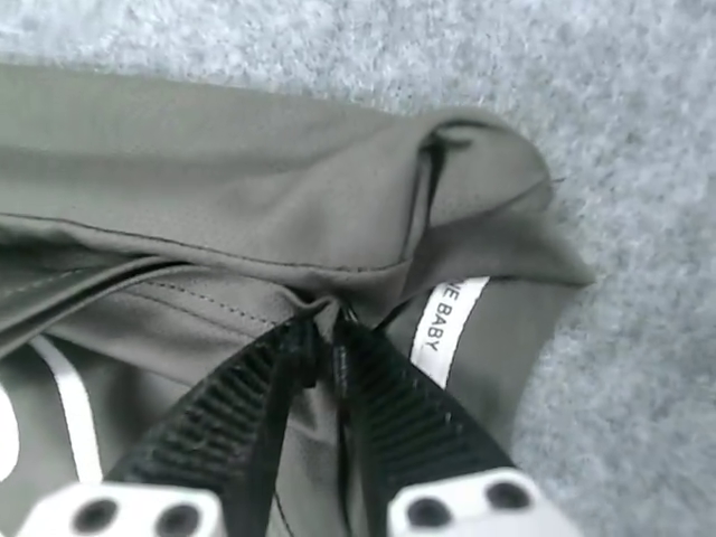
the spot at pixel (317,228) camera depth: 0.116 m
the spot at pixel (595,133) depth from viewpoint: 0.106 m
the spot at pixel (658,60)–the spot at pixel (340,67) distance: 0.064 m
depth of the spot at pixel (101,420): 0.130 m
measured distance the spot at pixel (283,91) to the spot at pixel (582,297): 0.082 m
